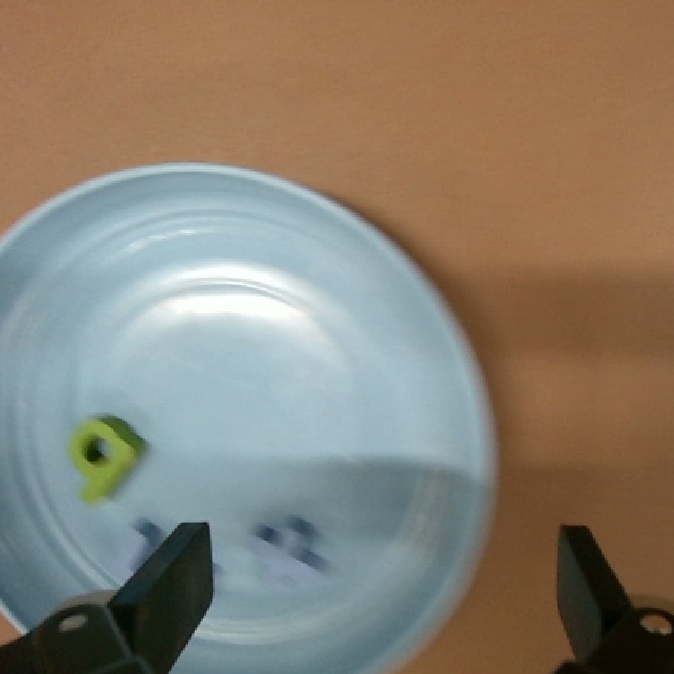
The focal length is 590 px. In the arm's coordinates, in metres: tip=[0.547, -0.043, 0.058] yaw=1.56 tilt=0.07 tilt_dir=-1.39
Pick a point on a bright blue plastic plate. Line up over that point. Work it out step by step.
Bright blue plastic plate: pixel (20, 328)
Where the gripper would land: (403, 487)
Error right in the image ≈ -0.139 m
Error up in the image ≈ 0.062 m
Image right, in the arm's axes = (cos(yaw), sin(yaw)) = (cos(1.56), sin(1.56)) = (0.011, 1.000)
Image up, in the arm's axes = (-sin(yaw), cos(yaw)) = (-1.000, 0.011)
Move = error right × image right + error up × image up = -0.139 × (0.011, 1.000) + 0.062 × (-1.000, 0.011) = (-0.064, -0.138) m
New position = tip + move = (0.547, -0.043) + (-0.064, -0.138) = (0.483, -0.181) m
Distance to move = √((-0.064)² + (-0.138)²) = 0.152 m
Lined up before moving (within 0.02 m)? 0.152 ≥ 0.02, so no
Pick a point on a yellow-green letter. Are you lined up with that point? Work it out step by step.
Yellow-green letter: pixel (104, 453)
Where the gripper would land: (403, 487)
Error right in the image ≈ -0.115 m
Error up in the image ≈ 0.013 m
Image right, in the arm's axes = (cos(yaw), sin(yaw)) = (cos(1.56), sin(1.56)) = (0.011, 1.000)
Image up, in the arm's axes = (-sin(yaw), cos(yaw)) = (-1.000, 0.011)
Move = error right × image right + error up × image up = -0.115 × (0.011, 1.000) + 0.013 × (-1.000, 0.011) = (-0.014, -0.115) m
New position = tip + move = (0.547, -0.043) + (-0.014, -0.115) = (0.533, -0.158) m
Distance to move = √((-0.014)² + (-0.115)²) = 0.116 m
Lined up (within 0.02 m)? 0.116 ≥ 0.02, so no
